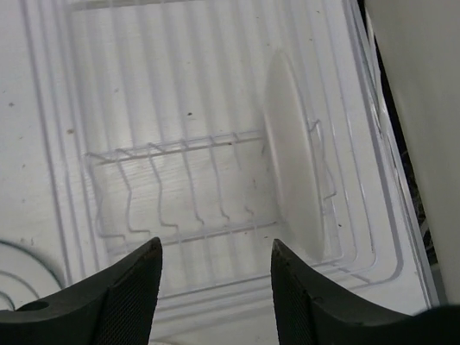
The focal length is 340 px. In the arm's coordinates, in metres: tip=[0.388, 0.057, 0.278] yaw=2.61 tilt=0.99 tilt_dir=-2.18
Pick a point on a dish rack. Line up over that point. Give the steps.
Dish rack: pixel (149, 83)
Spot straight below the gripper: (196, 243)
Error right in the image ≈ -0.062 m
Error up in the image ≈ 0.197 m
Image right, in the arm's axes = (cos(yaw), sin(yaw)) = (cos(2.61), sin(2.61)) = (-0.862, 0.507)
Image up, in the arm's axes = (-sin(yaw), cos(yaw)) = (-0.507, -0.862)
Move = error right * image right + error up * image up = -0.062 * (-0.862, 0.507) + 0.197 * (-0.507, -0.862) = (-0.046, -0.201) m
Goal = tip + move = (0.388, 0.057) + (-0.046, -0.201) = (0.342, -0.144) m
Distance to move = sqrt((-0.046)^2 + (-0.201)^2) = 0.206 m
Lined up before moving (within 0.02 m)? 0.206 >= 0.02, so no
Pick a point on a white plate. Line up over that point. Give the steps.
White plate: pixel (307, 206)
Spot straight below the gripper: (196, 243)
Error right in the image ≈ 0.079 m
Error up in the image ≈ 0.030 m
Image right, in the arm's axes = (cos(yaw), sin(yaw)) = (cos(2.61), sin(2.61)) = (-0.862, 0.507)
Image up, in the arm's axes = (-sin(yaw), cos(yaw)) = (-0.507, -0.862)
Move = error right * image right + error up * image up = 0.079 * (-0.862, 0.507) + 0.030 * (-0.507, -0.862) = (-0.083, 0.014) m
Goal = tip + move = (0.388, 0.057) + (-0.083, 0.014) = (0.305, 0.071) m
Distance to move = sqrt((-0.083)^2 + 0.014^2) = 0.084 m
Lined up before moving (within 0.02 m)? 0.084 >= 0.02, so no
